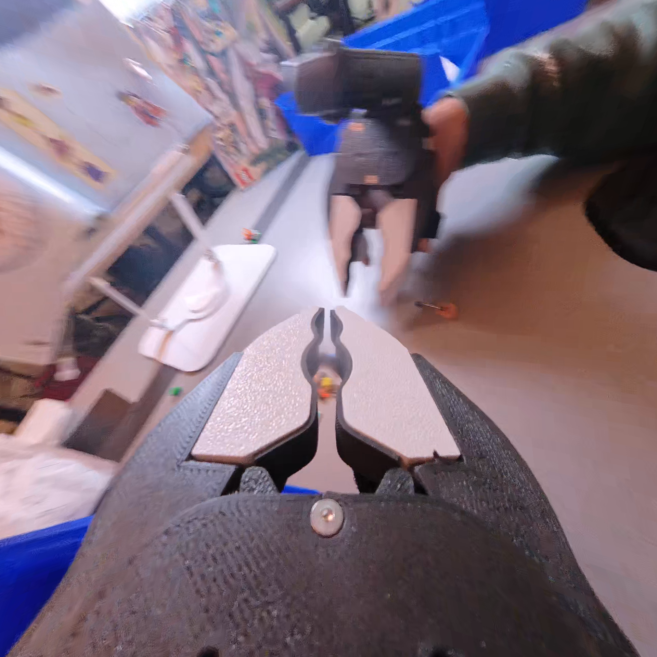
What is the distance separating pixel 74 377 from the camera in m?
1.443

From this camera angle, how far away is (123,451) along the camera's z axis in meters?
0.334

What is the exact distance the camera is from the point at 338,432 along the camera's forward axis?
0.073 m

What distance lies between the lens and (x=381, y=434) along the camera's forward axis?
6.9 cm

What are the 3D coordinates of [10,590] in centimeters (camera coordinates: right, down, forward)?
(-26.3, 21.7, 22.8)

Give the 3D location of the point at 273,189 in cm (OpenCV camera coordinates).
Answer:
(-11.0, -27.8, 55.0)

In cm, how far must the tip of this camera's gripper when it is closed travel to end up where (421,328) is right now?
15.1

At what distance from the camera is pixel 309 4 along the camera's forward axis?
2.318m

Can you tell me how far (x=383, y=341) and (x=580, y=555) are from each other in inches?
7.08

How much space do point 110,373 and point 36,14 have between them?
1.332 ft

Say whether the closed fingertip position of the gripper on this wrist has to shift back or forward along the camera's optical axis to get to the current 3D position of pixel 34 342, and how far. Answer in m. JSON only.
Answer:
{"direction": "forward", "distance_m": 0.066}

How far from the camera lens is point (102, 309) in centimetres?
204.1

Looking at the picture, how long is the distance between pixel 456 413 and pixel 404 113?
21.7cm

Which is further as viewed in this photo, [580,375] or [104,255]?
[104,255]

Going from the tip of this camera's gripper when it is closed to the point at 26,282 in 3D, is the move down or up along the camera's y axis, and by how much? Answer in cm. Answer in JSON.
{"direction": "up", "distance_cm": 2.5}

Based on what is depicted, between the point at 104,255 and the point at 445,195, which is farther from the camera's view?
the point at 445,195

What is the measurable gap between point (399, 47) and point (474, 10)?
4.91 inches

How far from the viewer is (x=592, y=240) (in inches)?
9.63

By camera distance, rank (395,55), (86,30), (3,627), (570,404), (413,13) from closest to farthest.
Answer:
(395,55) → (570,404) → (3,627) → (86,30) → (413,13)

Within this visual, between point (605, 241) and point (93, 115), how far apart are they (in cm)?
48.6

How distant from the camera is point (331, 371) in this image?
0.920 feet

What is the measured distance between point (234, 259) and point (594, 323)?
45.3 cm

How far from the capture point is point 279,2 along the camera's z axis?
2343 mm

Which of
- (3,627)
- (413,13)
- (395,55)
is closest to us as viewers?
(395,55)

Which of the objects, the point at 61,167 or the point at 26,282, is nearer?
the point at 26,282

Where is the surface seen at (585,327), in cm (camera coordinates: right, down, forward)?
(19.7, 0.0, 21.1)

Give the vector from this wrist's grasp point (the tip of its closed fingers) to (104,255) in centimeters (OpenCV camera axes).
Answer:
(-21.9, -6.3, 12.6)
